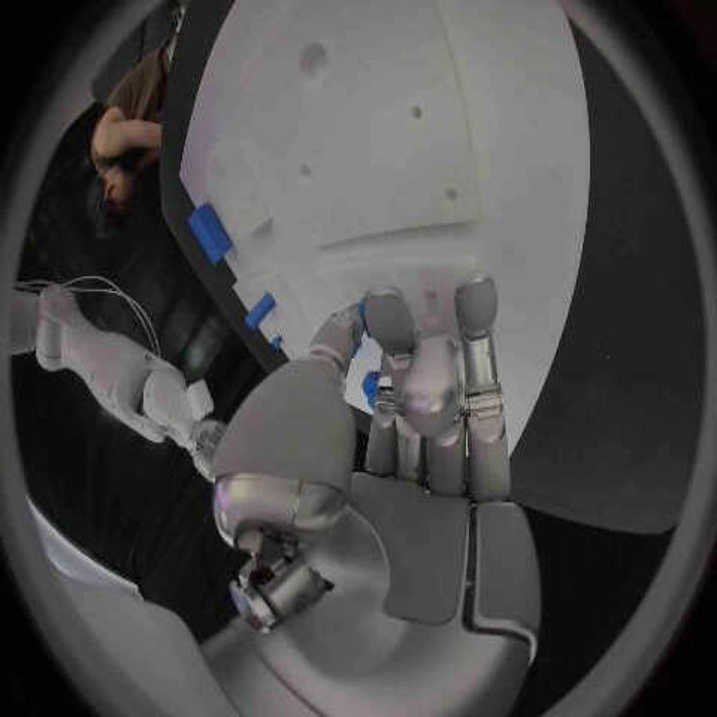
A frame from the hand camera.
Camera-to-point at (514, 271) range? The range from the camera to the point at (514, 271) is 8 cm.
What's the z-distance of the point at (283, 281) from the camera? The point at (283, 281) lies at roughly 19 cm from the camera.
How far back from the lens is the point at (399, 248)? The point at (399, 248) sits 11 cm from the camera.
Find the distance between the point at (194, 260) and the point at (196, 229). distance from the point at (194, 260) to the point at (196, 229) is roughly 33 cm
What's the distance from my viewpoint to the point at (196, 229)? From the viewpoint of this photo, the point at (196, 229) is 17 cm away.
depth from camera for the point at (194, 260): The image puts the point at (194, 260) at a depth of 39 cm.
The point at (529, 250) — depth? From the lens, the point at (529, 250) is about 7 cm away.
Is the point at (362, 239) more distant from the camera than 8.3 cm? yes
